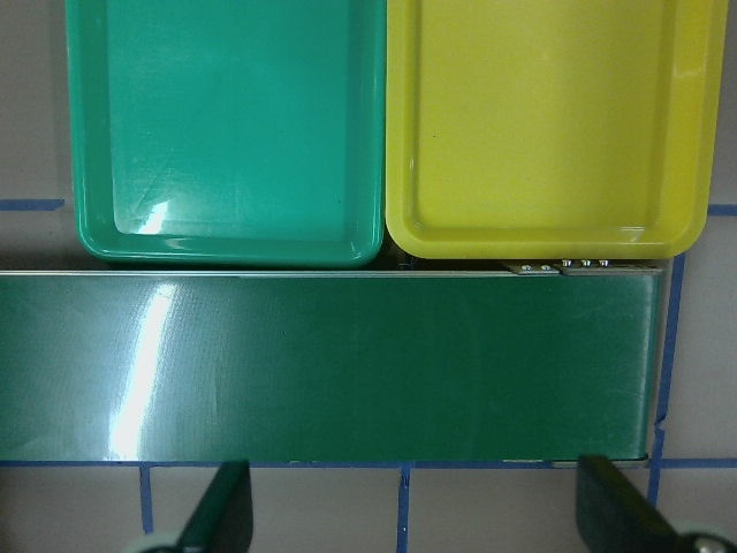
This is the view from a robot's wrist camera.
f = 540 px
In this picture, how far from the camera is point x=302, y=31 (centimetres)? 43.6 cm.
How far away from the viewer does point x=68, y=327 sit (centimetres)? 40.6 cm.
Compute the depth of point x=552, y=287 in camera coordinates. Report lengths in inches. 15.9 in.
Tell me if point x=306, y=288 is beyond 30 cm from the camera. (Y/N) Y.
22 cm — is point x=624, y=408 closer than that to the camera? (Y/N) N.
